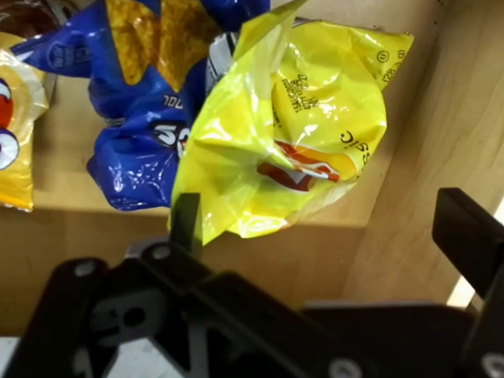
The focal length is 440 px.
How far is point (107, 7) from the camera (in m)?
0.17
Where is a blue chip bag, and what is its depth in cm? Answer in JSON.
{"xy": [133, 42], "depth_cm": 17.8}
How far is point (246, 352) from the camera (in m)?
0.08
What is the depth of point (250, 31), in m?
0.15
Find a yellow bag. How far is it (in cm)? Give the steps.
Location: (289, 127)
Edge pixels: (236, 232), (340, 25)
Size in pixels = sqrt((340 - 236)**2 + (232 - 25)**2) = 232 px
Actual size ~ 9.6 cm
Distance from the camera = focal length * actual size / size in pixels = 440 * 9.6 / 232 = 18.2 cm
